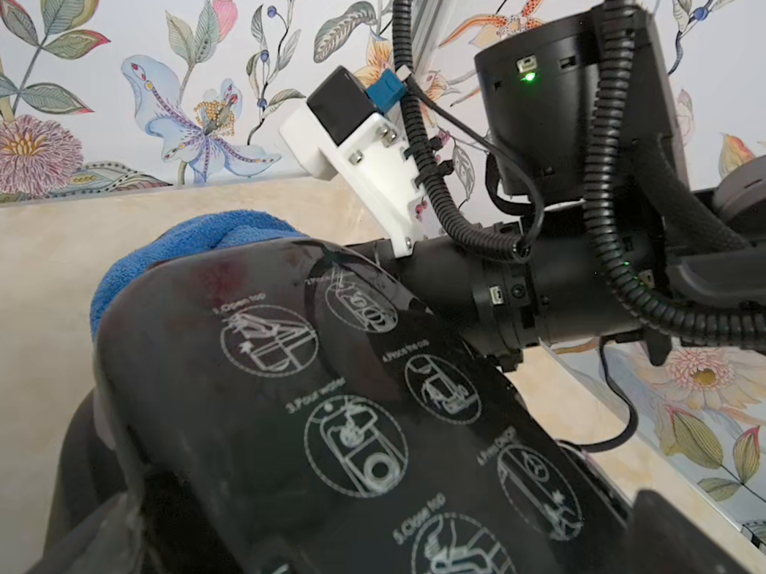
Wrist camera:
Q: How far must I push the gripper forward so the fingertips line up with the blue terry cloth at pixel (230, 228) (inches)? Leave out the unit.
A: 7.1
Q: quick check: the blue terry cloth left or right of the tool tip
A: left
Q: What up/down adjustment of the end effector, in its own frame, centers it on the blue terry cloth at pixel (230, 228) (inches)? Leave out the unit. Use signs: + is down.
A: 1.0
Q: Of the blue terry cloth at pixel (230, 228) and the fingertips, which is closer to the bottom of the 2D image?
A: the fingertips
